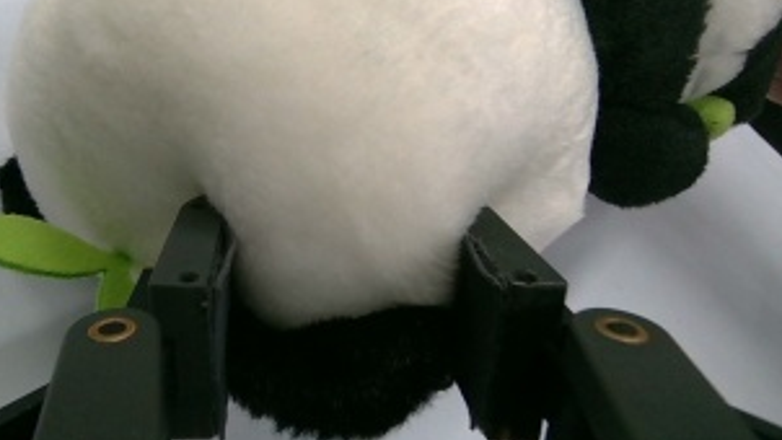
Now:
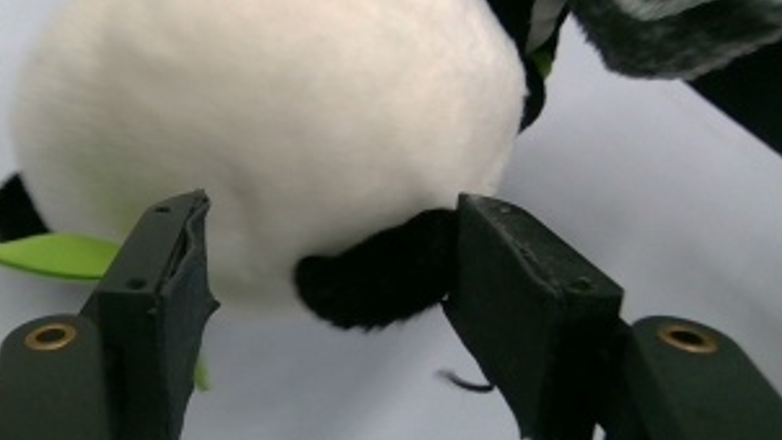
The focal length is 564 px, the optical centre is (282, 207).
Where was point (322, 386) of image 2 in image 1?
hidden
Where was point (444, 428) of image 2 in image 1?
hidden
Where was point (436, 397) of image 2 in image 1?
hidden
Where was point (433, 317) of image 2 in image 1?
hidden
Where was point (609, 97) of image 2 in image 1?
hidden
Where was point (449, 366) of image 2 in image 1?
hidden
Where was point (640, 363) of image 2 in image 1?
on the gripper
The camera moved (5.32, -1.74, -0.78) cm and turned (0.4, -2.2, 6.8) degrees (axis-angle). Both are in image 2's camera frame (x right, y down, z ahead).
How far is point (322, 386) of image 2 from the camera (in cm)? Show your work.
In image 1: hidden, so can't triangulate
Estimated depth ≈ 20.2 cm
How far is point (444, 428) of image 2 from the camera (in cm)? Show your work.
In image 1: hidden, so can't triangulate
Estimated depth ≈ 21.0 cm
